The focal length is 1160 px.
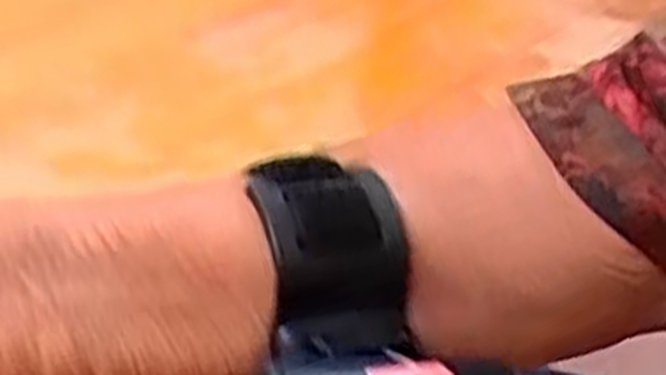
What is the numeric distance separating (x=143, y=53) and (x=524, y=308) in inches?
13.40

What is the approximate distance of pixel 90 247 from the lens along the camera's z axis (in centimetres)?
27.6

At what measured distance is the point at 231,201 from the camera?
29.8cm

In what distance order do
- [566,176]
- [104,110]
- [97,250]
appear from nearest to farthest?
[97,250] < [566,176] < [104,110]

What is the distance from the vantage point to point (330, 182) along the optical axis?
0.977ft

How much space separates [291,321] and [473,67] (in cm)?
34.9

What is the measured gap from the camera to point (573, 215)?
12.31 inches

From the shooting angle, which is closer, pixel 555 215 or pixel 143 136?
pixel 555 215

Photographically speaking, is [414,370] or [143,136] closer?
[414,370]

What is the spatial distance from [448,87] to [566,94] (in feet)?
0.892

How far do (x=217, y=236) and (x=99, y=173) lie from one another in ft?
0.912

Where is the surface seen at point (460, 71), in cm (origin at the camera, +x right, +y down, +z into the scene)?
(6.7, -6.1, 60.4)

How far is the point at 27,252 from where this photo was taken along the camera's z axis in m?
0.270

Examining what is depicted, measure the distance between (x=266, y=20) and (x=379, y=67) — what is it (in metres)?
0.070

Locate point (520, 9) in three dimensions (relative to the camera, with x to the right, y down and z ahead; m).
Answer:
(0.104, -0.099, 0.640)

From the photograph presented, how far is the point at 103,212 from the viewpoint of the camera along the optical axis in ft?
0.928

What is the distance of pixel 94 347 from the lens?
0.891ft

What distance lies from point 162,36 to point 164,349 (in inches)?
13.88

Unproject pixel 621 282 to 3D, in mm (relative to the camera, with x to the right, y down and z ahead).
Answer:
(80, 26, 319)

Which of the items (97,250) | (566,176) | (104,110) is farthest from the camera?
(104,110)

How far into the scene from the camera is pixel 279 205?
0.289 m

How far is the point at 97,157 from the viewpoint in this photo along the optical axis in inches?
21.82

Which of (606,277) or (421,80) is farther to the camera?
(421,80)
